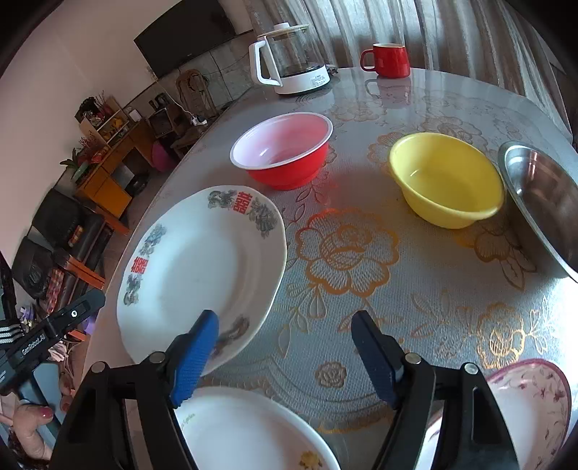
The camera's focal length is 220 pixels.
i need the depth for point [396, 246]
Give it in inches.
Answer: Approximately 6.8 inches.
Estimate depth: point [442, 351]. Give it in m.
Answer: 0.118 meters or so.
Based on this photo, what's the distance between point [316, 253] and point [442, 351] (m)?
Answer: My estimate is 0.134 meters.
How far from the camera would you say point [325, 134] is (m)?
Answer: Depth: 0.210 meters.
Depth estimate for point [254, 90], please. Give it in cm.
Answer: Around 53.8 centimeters.
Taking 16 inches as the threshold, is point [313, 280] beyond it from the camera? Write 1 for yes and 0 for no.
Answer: 0
